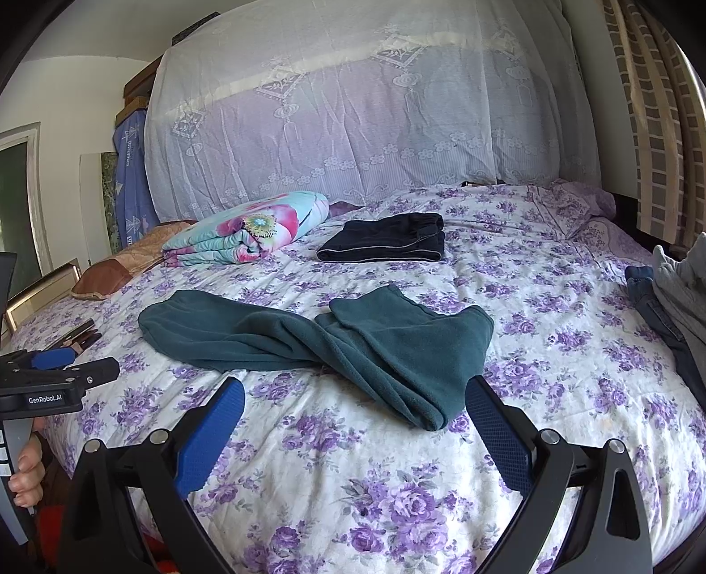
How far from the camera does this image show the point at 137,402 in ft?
0.722

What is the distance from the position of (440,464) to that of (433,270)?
1.249ft

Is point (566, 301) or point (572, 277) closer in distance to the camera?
point (566, 301)

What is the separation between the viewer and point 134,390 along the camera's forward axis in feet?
0.772

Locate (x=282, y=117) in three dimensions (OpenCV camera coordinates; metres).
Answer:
(-0.263, -0.635, 0.861)

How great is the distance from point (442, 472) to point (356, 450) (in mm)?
62

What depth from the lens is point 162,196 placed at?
104.1 centimetres

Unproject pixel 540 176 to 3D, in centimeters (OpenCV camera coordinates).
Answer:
(60.8, -37.3, 69.7)

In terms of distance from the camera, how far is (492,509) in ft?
0.362

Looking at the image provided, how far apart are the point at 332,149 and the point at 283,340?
820 mm

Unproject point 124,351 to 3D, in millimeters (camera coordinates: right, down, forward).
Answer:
(-350, 92, 303)

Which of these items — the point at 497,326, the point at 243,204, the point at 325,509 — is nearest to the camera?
the point at 325,509

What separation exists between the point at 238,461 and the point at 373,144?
0.929m

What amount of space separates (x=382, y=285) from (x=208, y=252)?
0.520 meters

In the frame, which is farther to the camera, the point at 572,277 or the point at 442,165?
the point at 442,165

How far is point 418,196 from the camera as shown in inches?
31.78

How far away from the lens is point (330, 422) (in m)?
0.193

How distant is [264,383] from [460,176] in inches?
31.86

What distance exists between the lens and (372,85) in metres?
0.758

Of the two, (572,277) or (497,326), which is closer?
(497,326)

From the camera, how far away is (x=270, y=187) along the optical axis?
992 millimetres

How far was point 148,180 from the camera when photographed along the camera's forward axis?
1.001 m

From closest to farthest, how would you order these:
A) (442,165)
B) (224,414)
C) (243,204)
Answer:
(224,414)
(442,165)
(243,204)
